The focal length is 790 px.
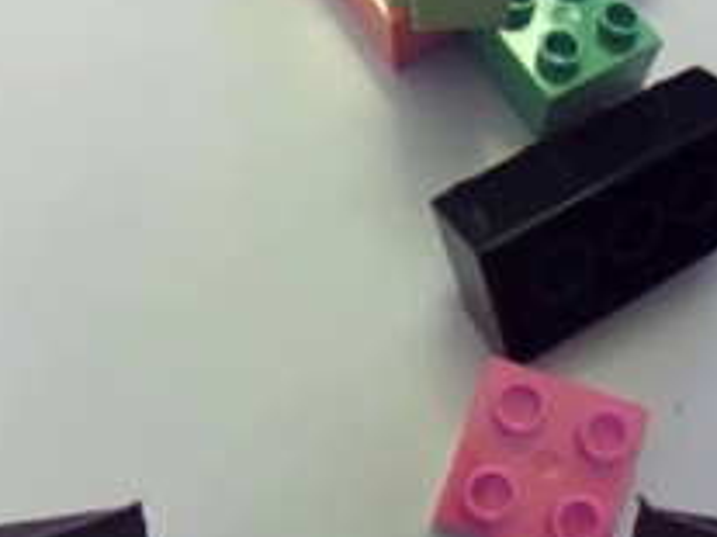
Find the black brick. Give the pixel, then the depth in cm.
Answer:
[600,209], 13.2 cm

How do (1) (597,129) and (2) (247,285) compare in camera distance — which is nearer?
(1) (597,129)

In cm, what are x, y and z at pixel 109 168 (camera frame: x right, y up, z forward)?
(-5.8, 2.4, 17.6)

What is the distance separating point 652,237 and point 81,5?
0.15 m

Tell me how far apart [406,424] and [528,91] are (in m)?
0.07

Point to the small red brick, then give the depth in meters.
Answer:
(542, 462), 0.131 meters

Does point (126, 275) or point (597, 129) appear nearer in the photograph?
point (597, 129)

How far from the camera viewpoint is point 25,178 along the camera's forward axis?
0.18 metres

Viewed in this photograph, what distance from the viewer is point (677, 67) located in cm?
17.3

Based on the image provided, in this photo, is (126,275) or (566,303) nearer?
(566,303)

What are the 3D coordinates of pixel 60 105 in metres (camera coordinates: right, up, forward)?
(-0.074, 0.041, 0.183)

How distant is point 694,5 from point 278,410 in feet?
0.46

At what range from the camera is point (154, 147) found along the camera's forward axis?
17.7 cm

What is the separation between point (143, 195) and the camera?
173 mm

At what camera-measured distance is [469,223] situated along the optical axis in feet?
0.43

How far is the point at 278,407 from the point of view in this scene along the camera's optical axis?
6.16 inches

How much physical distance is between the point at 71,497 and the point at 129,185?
0.231ft

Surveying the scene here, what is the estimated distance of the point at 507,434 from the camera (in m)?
0.13

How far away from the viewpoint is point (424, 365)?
0.16 m
